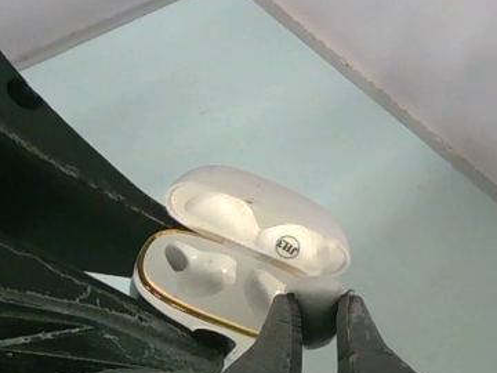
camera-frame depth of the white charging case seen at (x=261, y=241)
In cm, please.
approx. 16.2 centimeters
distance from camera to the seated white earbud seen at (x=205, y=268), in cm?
approx. 15.6 centimeters
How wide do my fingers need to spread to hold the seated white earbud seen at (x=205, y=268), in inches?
approx. 0.5 inches
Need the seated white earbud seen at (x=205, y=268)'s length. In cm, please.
approx. 1.8 centimeters
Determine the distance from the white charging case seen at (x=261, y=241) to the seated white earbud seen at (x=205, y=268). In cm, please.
approx. 1.7 centimeters
